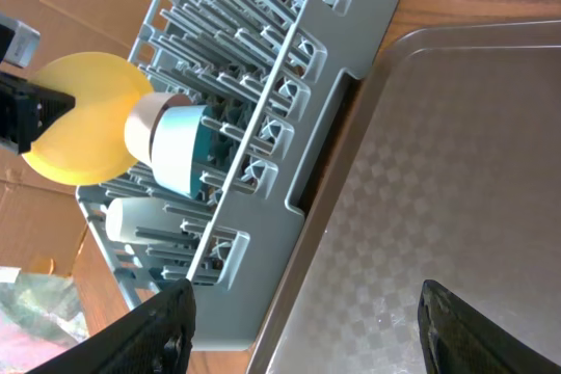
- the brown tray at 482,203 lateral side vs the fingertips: right
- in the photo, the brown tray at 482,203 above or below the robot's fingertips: above
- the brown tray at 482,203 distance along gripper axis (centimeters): 14.4
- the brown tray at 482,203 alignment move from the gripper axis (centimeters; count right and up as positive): (12.9, -4.1)
